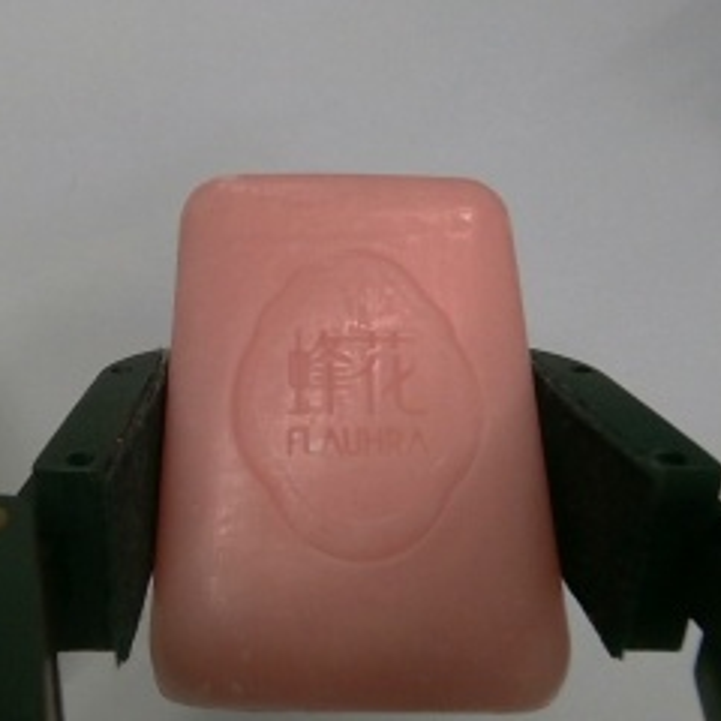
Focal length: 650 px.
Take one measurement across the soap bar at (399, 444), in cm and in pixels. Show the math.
Actual size ≈ 4.7 cm
Endpoints: (166, 444), (539, 444)
Size in pixels = 539 − 166 = 373 px
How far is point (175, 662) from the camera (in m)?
0.073
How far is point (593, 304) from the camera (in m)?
0.215
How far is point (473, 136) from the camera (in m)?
0.248
